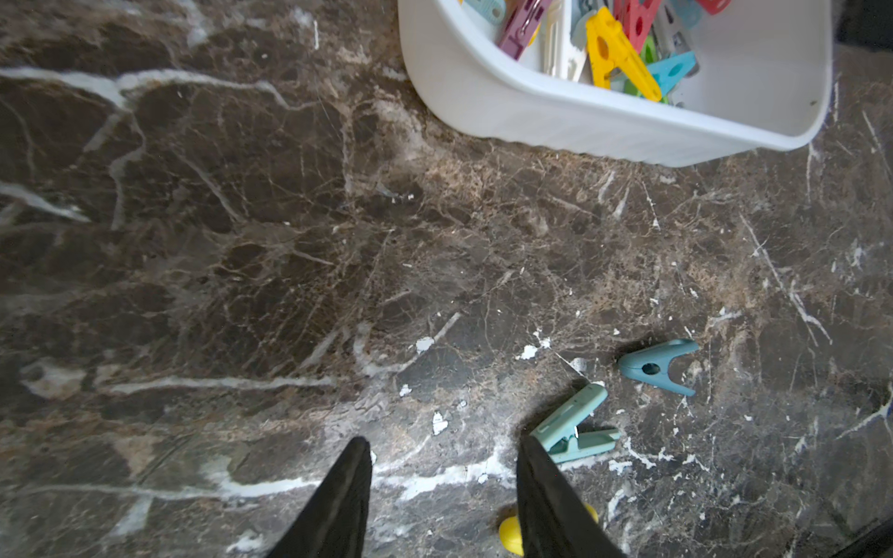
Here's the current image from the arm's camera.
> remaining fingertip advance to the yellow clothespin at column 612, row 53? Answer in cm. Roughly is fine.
14 cm along the approach axis.
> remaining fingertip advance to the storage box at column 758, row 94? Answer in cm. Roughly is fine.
16 cm along the approach axis.
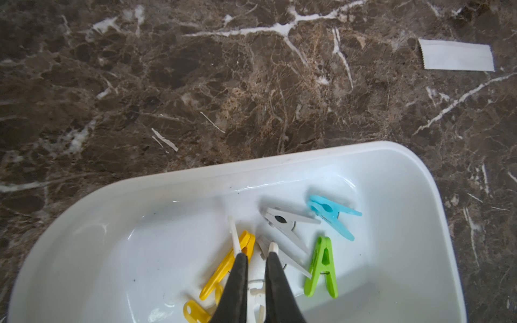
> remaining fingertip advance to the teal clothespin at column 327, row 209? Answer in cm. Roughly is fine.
7 cm along the approach axis.
